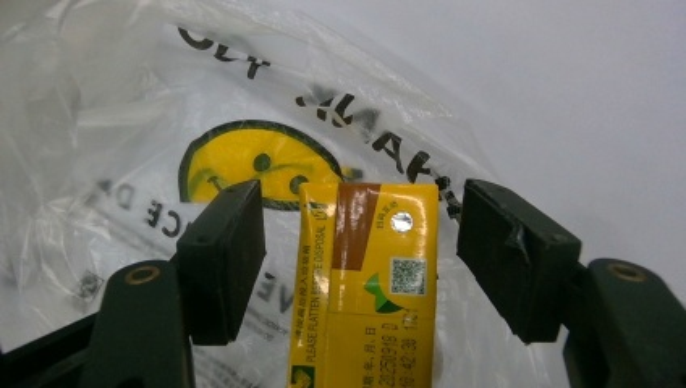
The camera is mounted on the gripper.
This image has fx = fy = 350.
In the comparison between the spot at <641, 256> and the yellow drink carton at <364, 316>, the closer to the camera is the yellow drink carton at <364, 316>.
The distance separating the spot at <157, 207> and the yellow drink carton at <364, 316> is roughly 17.2 cm.
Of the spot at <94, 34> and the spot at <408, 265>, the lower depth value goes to the spot at <408, 265>.
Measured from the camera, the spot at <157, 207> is 21.6 cm away.
